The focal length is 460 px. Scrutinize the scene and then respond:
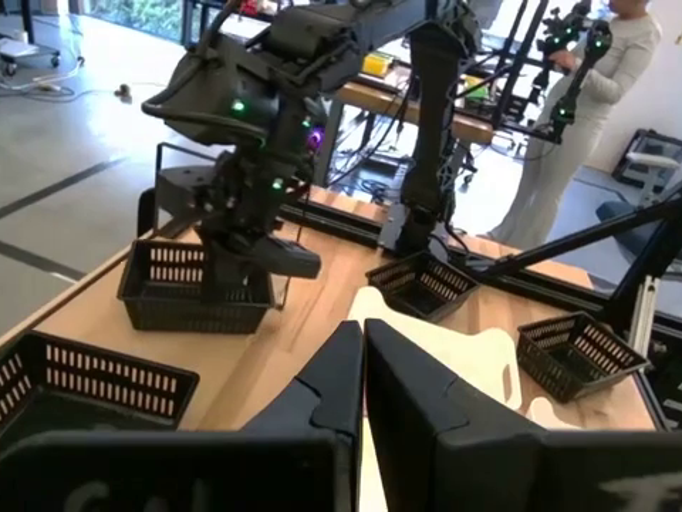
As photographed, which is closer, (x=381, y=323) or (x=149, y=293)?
(x=381, y=323)

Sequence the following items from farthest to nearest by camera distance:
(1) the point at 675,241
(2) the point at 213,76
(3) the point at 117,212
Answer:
(3) the point at 117,212 > (1) the point at 675,241 > (2) the point at 213,76

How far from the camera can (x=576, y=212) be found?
3.636 m

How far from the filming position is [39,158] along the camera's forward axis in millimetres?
2565

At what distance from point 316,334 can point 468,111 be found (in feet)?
5.917

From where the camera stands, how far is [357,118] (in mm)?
3138

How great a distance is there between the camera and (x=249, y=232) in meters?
0.406

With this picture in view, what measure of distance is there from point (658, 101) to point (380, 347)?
18.925 feet

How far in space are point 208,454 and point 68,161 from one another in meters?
3.086

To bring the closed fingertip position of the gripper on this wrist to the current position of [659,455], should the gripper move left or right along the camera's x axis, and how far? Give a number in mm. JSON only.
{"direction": "right", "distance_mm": 20}

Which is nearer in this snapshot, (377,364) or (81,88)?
(377,364)

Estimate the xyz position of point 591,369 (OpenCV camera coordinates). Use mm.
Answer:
(364, 165, 683)

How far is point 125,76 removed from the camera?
4.041 meters

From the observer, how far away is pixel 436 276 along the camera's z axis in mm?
761

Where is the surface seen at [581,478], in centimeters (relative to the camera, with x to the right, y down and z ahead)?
(1.9, 1.8, 3.7)

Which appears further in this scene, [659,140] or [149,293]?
[659,140]

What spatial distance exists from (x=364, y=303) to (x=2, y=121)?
3.303 m

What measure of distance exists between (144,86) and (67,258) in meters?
2.639

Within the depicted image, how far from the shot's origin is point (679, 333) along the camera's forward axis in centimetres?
81.9

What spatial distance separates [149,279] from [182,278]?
4.0 centimetres

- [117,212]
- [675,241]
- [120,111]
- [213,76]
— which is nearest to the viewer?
[213,76]

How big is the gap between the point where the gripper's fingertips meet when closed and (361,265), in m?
0.679

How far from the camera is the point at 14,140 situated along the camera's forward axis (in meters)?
2.678

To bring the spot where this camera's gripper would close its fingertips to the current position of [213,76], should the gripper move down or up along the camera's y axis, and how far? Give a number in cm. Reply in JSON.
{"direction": "up", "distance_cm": 14.9}

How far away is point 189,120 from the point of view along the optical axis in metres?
0.329

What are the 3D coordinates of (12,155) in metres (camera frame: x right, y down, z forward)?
(-1.880, -0.573, 2.520)

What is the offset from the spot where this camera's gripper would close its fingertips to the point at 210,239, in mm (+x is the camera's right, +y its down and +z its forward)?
(-125, -35, 310)
